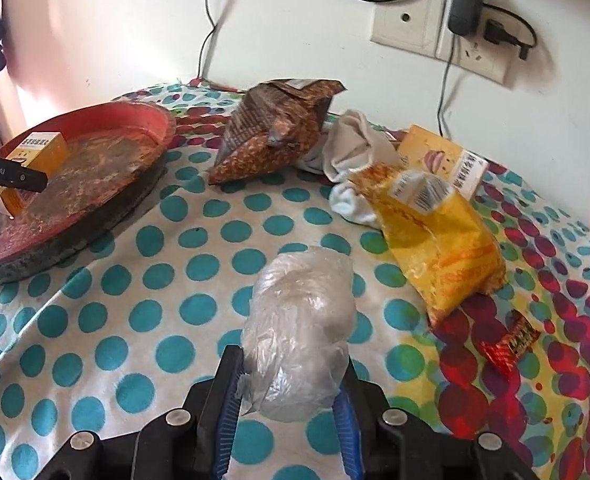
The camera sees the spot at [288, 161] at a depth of 30 cm.
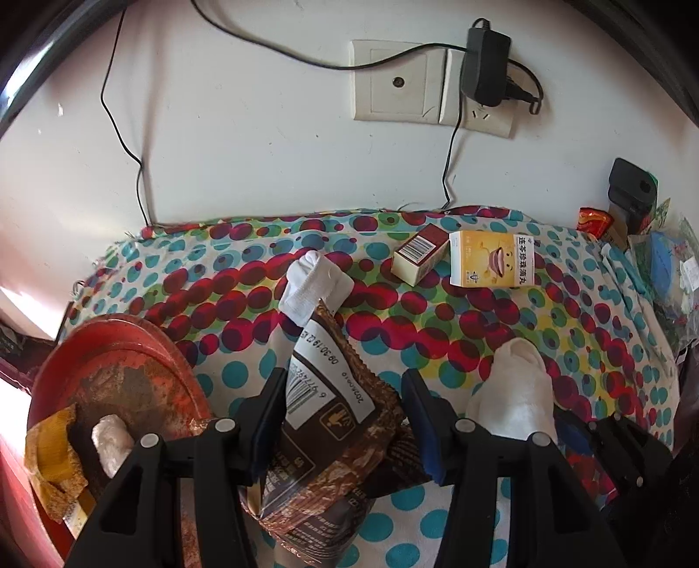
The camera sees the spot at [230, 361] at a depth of 22 cm.
